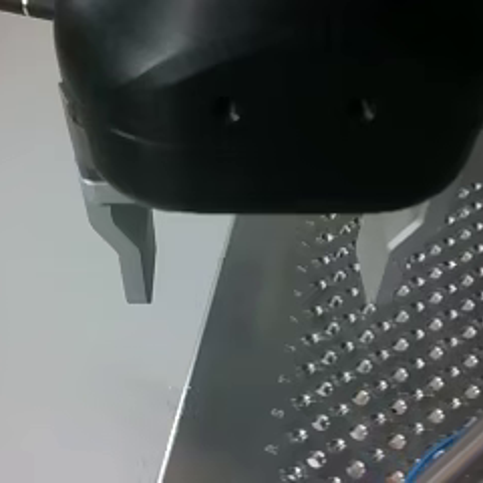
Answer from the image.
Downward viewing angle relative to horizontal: 49°
